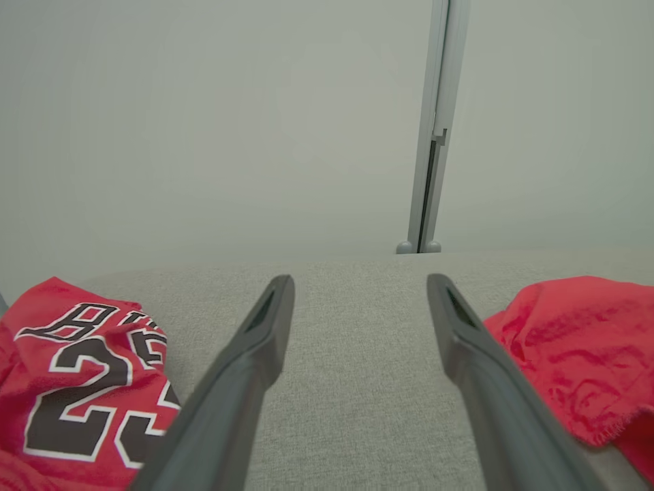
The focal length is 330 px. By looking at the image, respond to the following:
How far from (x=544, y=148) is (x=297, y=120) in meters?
0.561

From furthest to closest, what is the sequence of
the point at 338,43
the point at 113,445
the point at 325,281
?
1. the point at 338,43
2. the point at 325,281
3. the point at 113,445

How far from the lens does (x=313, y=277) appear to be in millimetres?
422

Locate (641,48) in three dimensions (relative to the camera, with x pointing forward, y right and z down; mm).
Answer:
(628, 674, -431)

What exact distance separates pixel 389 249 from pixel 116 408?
0.674 meters

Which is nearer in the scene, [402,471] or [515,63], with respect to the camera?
[402,471]

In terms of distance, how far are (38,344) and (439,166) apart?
28.30 inches

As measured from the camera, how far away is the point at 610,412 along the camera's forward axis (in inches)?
7.66

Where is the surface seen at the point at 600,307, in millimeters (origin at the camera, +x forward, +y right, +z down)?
(249, 230, 52)

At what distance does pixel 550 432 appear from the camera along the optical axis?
0.052 meters

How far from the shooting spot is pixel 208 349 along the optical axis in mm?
299

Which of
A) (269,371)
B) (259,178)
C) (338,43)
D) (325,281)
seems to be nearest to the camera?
(269,371)

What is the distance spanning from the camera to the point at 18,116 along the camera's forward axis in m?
0.661

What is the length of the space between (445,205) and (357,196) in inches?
8.42

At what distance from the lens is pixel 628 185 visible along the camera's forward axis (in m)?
0.761

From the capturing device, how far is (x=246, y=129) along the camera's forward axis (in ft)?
2.264

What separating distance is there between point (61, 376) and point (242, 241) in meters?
0.613

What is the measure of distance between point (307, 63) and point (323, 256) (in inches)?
16.06

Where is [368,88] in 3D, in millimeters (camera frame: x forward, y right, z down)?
(666, 83, -311)

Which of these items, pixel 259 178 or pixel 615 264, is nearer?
pixel 615 264

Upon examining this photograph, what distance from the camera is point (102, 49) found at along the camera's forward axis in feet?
2.046

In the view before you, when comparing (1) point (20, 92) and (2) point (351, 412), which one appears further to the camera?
(1) point (20, 92)

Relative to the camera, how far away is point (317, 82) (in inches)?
25.94
